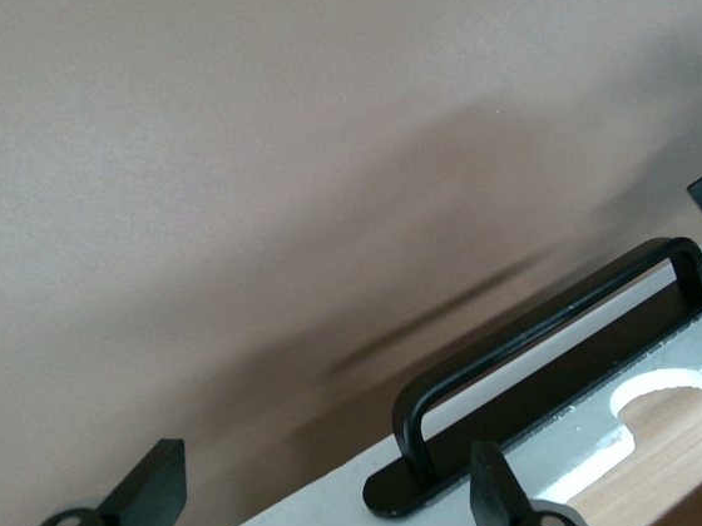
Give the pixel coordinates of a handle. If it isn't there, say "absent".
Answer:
(552, 316)
